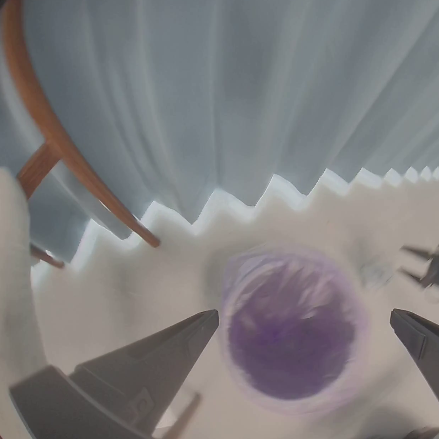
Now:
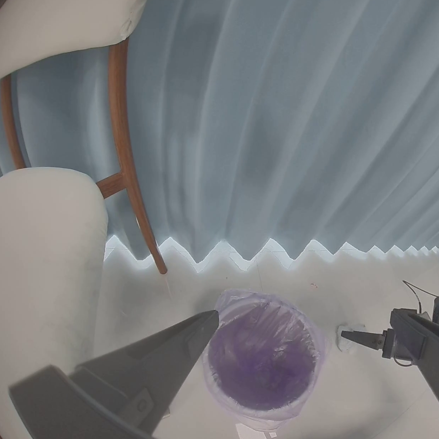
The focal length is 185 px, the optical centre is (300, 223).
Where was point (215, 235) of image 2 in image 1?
[206, 185]
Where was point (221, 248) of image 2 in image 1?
[217, 199]
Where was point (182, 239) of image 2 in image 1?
[166, 200]
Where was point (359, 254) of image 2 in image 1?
[373, 181]
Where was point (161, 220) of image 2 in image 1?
[135, 184]
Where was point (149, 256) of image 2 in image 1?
[132, 233]
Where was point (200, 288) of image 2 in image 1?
[202, 252]
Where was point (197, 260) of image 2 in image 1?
[191, 221]
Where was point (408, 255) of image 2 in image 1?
[420, 181]
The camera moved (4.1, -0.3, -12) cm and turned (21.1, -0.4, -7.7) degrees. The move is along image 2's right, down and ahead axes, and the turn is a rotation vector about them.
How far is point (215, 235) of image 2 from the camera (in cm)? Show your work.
In image 1: (206, 185)
Lens distortion: too large to triangulate
Depth by eye: about 58.2 cm
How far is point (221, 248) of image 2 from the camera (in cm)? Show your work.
In image 1: (217, 199)
Lens distortion: too large to triangulate
Depth by eye: about 67.7 cm
